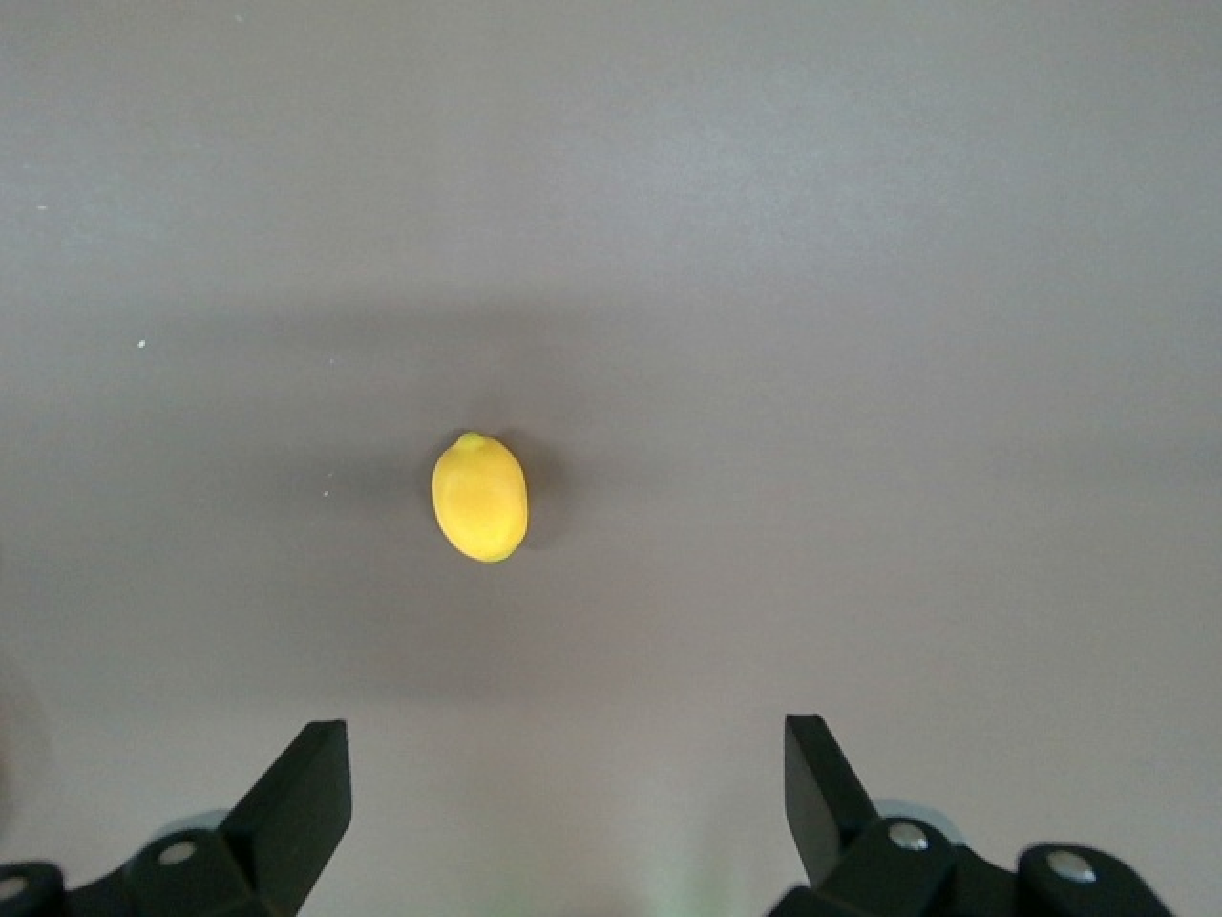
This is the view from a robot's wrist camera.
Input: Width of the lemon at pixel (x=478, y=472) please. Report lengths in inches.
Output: About 2.5 in
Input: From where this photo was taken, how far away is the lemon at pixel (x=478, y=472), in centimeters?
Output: About 48.1 cm
